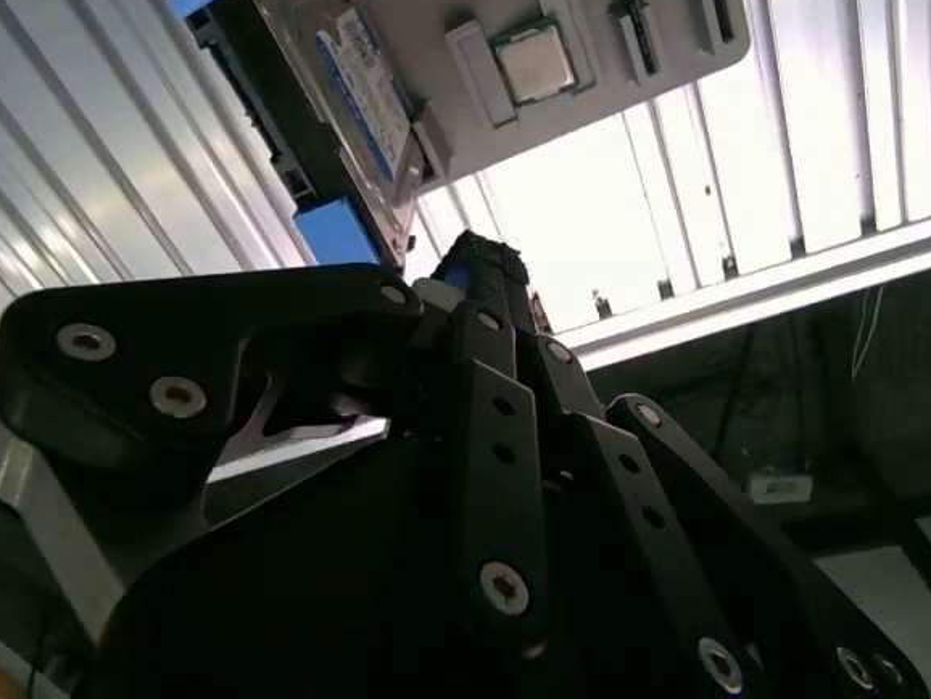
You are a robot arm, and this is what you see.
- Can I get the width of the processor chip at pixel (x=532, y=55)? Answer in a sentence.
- Width-wise, the processor chip at pixel (x=532, y=55) comes in at 0.032 m.
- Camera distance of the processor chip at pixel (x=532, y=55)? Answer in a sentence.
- The z-distance from the camera to the processor chip at pixel (x=532, y=55) is 0.315 m.
